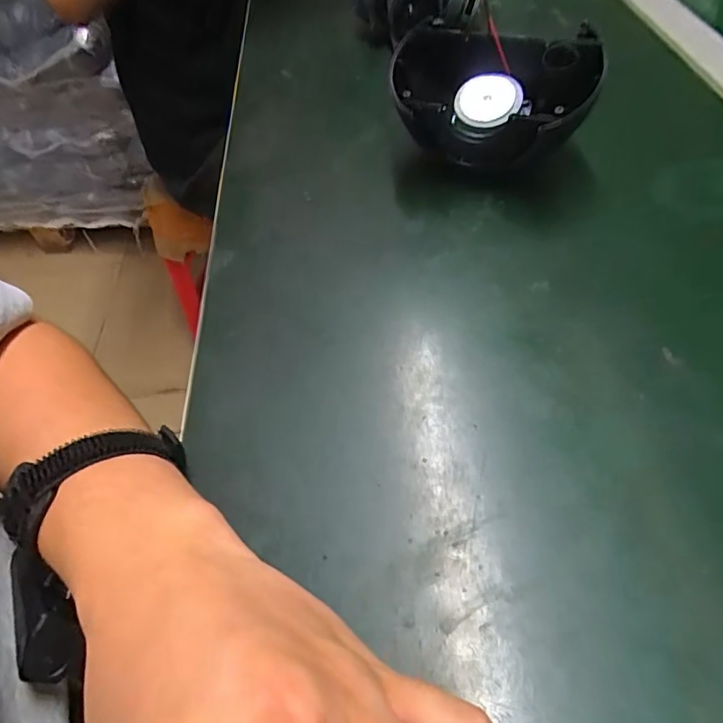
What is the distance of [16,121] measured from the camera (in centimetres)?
127.0

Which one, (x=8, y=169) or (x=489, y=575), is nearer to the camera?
(x=489, y=575)

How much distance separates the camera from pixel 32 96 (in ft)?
4.00

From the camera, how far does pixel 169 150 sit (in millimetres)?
804

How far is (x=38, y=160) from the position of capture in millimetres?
1352

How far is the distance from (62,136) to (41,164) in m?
0.13

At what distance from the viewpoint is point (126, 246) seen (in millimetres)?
1597

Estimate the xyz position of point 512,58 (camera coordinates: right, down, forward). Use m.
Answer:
(0.101, -0.204, 0.347)

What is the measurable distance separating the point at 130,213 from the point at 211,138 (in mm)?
820

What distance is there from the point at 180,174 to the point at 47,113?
2.286 ft

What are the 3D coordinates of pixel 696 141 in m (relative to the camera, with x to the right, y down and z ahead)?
(0.261, -0.171, 0.401)

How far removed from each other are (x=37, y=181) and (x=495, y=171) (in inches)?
58.01

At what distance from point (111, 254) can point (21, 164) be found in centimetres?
32.9

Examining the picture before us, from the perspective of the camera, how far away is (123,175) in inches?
53.09

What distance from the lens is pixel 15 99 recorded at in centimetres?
122.7

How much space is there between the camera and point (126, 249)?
1602mm

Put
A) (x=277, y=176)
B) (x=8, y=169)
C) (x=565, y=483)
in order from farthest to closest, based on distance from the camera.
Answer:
(x=8, y=169)
(x=277, y=176)
(x=565, y=483)

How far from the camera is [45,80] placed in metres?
1.18

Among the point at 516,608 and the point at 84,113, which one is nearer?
the point at 516,608

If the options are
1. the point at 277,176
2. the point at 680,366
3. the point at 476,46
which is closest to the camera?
the point at 680,366

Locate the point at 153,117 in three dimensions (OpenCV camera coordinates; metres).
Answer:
(-0.314, -0.369, 0.779)

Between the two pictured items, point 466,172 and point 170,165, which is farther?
point 170,165

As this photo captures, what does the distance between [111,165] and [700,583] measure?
1.49m
